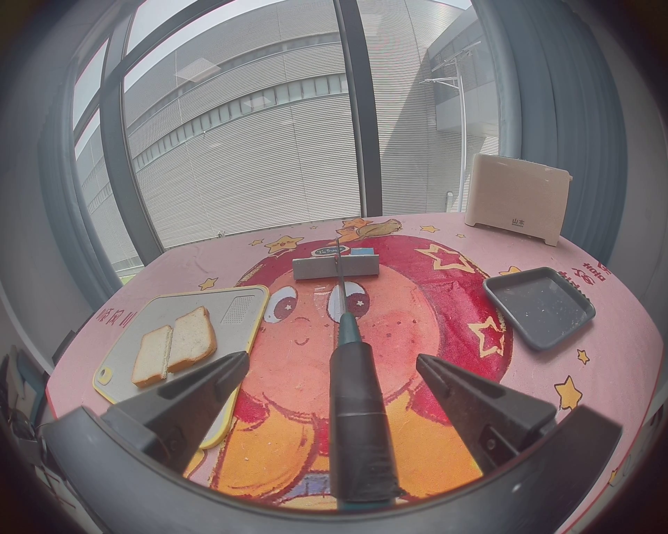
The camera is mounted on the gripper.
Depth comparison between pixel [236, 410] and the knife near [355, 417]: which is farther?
pixel [236, 410]

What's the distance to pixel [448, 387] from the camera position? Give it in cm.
6.5cm

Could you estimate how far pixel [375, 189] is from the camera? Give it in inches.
25.4in

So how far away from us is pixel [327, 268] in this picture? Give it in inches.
9.5in

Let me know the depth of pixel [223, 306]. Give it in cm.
21.3cm

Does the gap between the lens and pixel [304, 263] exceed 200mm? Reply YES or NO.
YES

